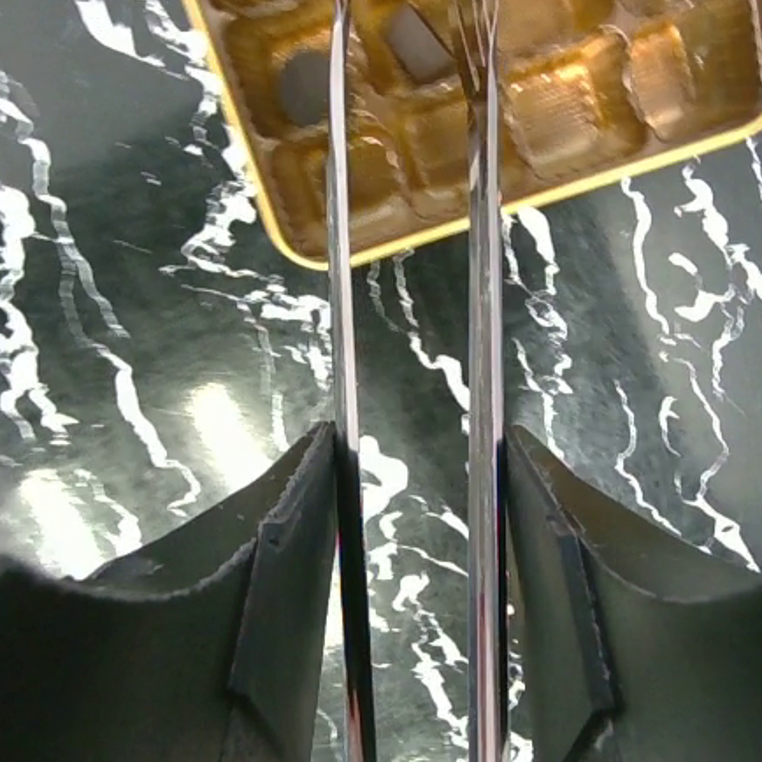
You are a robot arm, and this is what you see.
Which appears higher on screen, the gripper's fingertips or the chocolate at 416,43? the chocolate at 416,43
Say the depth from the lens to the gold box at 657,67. 0.269 m
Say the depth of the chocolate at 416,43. 0.266 m
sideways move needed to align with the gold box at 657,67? right: 0.093 m
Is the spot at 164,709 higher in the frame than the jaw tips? no
